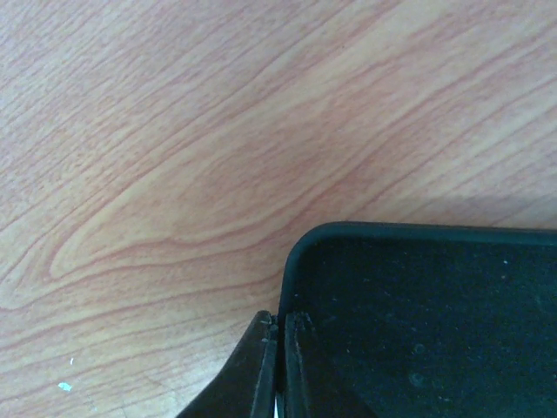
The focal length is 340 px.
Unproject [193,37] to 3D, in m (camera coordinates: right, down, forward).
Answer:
(-0.025, -0.050, 0.099)

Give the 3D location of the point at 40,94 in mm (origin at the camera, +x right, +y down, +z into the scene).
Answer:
(-77, -37, 109)

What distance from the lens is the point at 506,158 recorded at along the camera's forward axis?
8.7 cm

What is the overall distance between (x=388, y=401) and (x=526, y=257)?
4.8 cm

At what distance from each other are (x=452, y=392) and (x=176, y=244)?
8.4 centimetres

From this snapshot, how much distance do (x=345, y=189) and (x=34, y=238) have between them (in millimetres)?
103

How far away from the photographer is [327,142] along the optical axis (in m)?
0.094

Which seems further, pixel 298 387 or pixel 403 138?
pixel 403 138

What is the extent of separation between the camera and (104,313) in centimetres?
11.1

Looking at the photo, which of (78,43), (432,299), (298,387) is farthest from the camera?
(78,43)

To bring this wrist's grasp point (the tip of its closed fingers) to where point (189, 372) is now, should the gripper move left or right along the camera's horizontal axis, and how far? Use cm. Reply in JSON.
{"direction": "left", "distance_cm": 3.0}

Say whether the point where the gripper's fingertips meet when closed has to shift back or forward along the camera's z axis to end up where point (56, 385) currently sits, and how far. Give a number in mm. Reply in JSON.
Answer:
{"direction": "forward", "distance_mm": 20}

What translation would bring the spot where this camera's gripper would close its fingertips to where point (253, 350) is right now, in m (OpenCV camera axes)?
(-0.006, -0.003, -0.027)

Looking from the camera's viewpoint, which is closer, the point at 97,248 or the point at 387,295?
the point at 387,295

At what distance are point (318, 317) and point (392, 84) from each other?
0.212 feet

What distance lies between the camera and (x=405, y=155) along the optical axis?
91mm

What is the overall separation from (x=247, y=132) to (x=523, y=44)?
0.074m

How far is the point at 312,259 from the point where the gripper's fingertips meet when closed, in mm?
22

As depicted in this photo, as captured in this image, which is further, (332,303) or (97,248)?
(97,248)

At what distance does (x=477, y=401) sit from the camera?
0.269ft

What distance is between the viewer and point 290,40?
9.4cm

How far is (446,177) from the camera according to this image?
3.53 inches

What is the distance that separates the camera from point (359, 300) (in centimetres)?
8.5

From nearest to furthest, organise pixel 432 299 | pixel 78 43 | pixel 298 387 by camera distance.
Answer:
pixel 298 387 → pixel 432 299 → pixel 78 43

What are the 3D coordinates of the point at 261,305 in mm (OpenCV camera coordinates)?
(-5, 29, 101)

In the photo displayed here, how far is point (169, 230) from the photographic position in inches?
4.11

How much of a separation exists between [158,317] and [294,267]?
4.9cm
